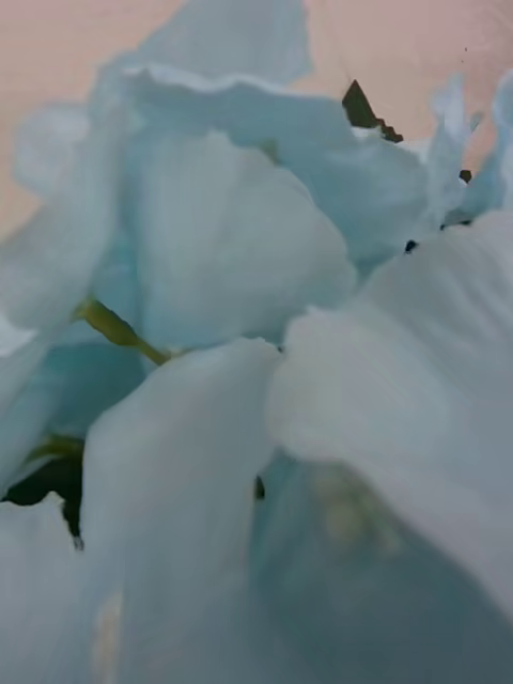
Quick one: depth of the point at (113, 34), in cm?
Roughly 12.0 cm.

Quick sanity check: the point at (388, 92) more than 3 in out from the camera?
Yep.

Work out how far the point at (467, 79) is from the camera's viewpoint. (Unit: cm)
Roughly 14.5 cm.

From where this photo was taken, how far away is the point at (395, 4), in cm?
Roughly 13.9 cm.

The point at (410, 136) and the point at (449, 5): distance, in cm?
Roughly 5.1 cm.

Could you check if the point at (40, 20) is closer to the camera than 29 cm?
Yep.

